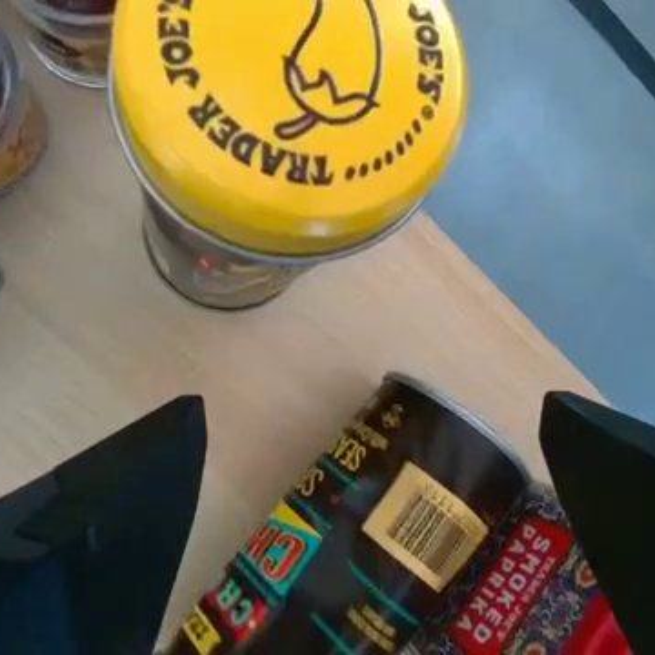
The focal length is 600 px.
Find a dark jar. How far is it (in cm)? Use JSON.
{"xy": [423, 528], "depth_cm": 14.5}
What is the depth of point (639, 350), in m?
1.25
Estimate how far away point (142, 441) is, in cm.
8.5
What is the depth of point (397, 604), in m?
0.14
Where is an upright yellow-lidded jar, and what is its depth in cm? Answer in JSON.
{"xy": [284, 126], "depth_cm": 7.4}
